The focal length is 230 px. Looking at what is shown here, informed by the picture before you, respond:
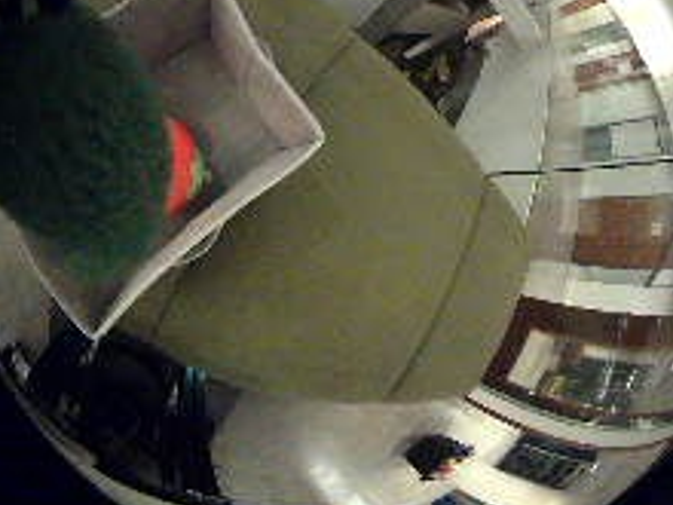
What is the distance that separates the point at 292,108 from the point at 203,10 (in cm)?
18.6

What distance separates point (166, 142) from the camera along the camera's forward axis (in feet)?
0.507

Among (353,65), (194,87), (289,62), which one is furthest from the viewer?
(353,65)

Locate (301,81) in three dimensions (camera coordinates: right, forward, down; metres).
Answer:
(-0.069, 0.311, -0.280)

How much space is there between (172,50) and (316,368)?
23.64 inches

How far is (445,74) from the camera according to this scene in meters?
3.579

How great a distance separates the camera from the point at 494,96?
260.5cm

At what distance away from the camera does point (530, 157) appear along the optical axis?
190.0 centimetres

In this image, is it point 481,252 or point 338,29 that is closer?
point 338,29

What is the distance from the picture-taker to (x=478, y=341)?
0.755m

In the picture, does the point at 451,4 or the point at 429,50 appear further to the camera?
the point at 429,50

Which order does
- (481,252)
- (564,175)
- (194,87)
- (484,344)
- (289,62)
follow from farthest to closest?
(564,175)
(484,344)
(481,252)
(289,62)
(194,87)

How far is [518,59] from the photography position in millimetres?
2297

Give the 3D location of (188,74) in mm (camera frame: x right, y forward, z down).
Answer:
(-231, 231, -230)

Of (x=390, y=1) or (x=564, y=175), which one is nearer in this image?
(x=564, y=175)

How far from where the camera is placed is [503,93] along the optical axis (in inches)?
96.57

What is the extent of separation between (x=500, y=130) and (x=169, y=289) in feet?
11.865

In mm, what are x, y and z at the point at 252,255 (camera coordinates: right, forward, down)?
(-132, 366, 10)

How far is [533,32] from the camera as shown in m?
1.845

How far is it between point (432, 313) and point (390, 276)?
0.204 metres

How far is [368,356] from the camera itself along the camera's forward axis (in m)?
0.526

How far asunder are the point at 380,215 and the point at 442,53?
5697mm

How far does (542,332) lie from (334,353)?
1.815 metres
